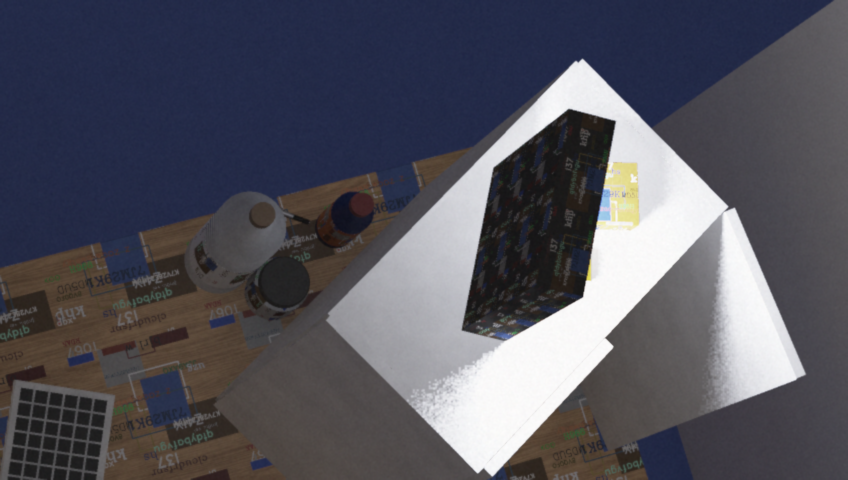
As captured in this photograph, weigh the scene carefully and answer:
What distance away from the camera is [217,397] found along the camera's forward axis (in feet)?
12.225

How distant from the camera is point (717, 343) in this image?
3378 mm

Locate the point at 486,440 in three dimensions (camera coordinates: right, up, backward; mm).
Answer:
(67, -216, -3107)

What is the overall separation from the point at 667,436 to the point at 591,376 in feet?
2.457

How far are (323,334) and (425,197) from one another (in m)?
0.451

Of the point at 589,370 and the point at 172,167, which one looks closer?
the point at 589,370

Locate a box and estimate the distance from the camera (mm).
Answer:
(539, 226), 2895 mm

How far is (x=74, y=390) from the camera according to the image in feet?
12.084

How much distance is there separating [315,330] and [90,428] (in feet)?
2.075

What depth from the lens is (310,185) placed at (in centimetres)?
446.6

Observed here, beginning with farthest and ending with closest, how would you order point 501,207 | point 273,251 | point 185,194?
point 185,194, point 273,251, point 501,207

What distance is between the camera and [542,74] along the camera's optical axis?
459.5cm

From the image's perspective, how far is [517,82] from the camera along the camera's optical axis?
458.2 cm

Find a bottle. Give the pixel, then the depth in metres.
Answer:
[235,242], 3.526 metres

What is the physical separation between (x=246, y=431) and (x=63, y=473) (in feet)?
0.788

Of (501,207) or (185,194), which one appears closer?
(501,207)

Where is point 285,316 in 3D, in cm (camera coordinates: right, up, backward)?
(-18.1, -10.0, -377.1)

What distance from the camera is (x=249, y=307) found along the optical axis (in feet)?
12.359

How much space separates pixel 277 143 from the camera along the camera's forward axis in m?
4.466
